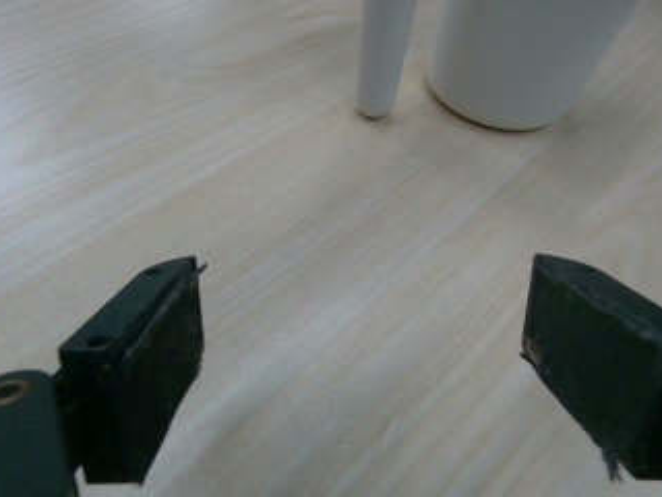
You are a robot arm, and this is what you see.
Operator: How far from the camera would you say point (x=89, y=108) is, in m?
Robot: ~0.192m
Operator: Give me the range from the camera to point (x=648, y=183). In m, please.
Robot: ~0.192m
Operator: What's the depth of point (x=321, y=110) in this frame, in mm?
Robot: ~203mm
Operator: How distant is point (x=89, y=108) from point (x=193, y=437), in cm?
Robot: ~14.9cm
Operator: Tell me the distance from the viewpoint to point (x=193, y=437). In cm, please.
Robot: ~11.8cm
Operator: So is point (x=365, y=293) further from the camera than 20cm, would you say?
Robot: no
